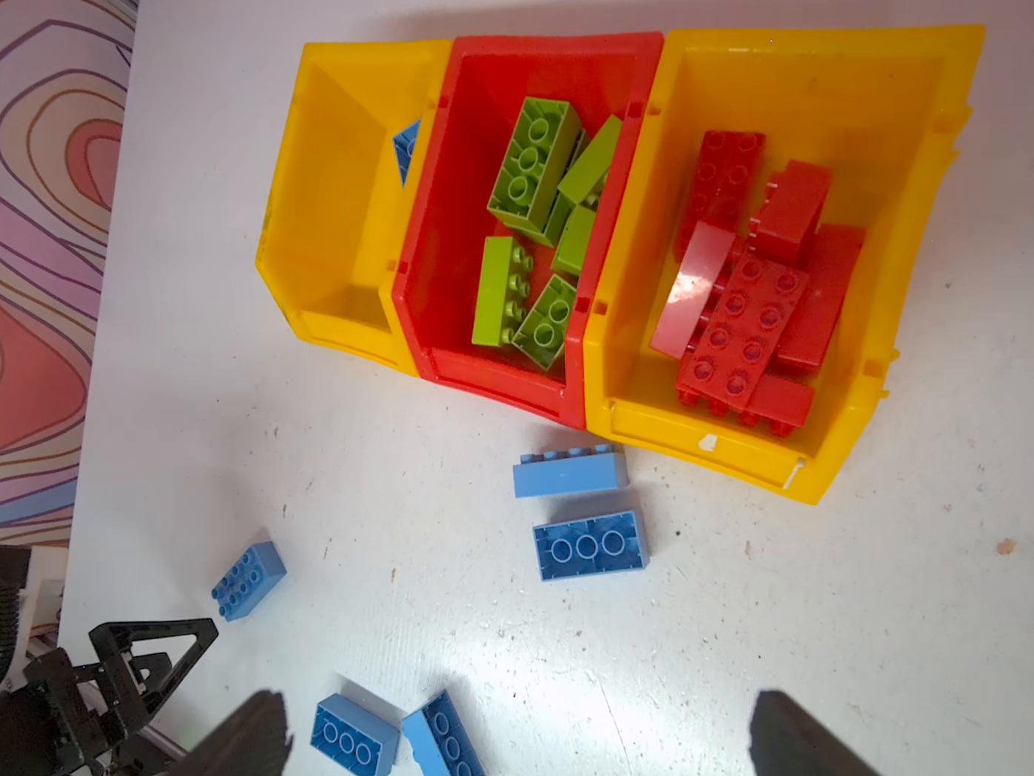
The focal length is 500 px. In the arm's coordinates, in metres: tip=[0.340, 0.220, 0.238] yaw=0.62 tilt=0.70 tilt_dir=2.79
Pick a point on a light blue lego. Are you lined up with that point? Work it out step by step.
Light blue lego: pixel (576, 471)
Where the gripper would land, going straight down: (668, 557)
Offset right in the picture ≈ -0.046 m
Offset up in the picture ≈ 0.048 m
Picture right, in the arm's axes = (cos(yaw), sin(yaw)) = (cos(0.62), sin(0.62)) = (0.814, 0.581)
Picture up, in the arm's axes = (-sin(yaw), cos(yaw)) = (-0.581, 0.814)
Move = offset right × picture right + offset up × picture up = -0.046 × (0.814, 0.581) + 0.048 × (-0.581, 0.814) = (-0.065, 0.012) m
Target = tip + move = (0.340, 0.220) + (-0.065, 0.012) = (0.275, 0.232) m
Length of the move = √((-0.065)² + 0.012²) = 0.066 m
Lined up (within 0.02 m)? 0.066 ≥ 0.02, so no
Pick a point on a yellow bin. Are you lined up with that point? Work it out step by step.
Yellow bin: pixel (854, 99)
Where the gripper would land, going straight down: (668, 557)
Offset right in the picture ≈ 0.092 m
Offset up in the picture ≈ 0.198 m
Picture right, in the arm's axes = (cos(yaw), sin(yaw)) = (cos(0.62), sin(0.62)) = (0.814, 0.581)
Picture up, in the arm's axes = (-sin(yaw), cos(yaw)) = (-0.581, 0.814)
Move = offset right × picture right + offset up × picture up = 0.092 × (0.814, 0.581) + 0.198 × (-0.581, 0.814) = (-0.040, 0.215) m
Target = tip + move = (0.340, 0.220) + (-0.040, 0.215) = (0.300, 0.435) m
Length of the move = √((-0.040)² + 0.215²) = 0.219 m
Lined up (within 0.02 m)? 0.219 ≥ 0.02, so no
